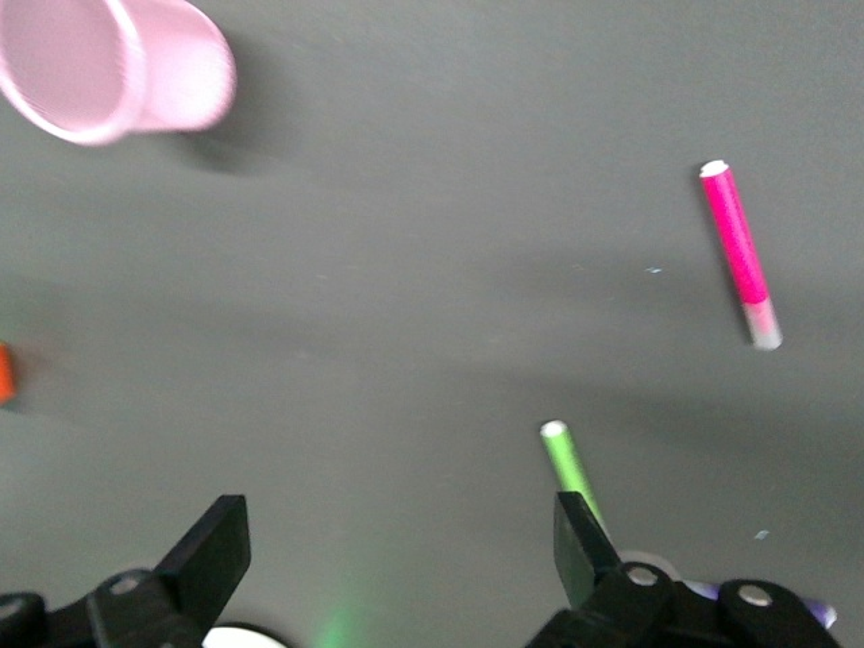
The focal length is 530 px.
**Question:** To push the pink cup off the nearer of the photo's left and right edges, which side of it do I poke, right or left?
**Answer:** right

**Question:** Which side of the pink cup is its far side from the gripper, right or left, as the camera sees it?
**Answer:** left

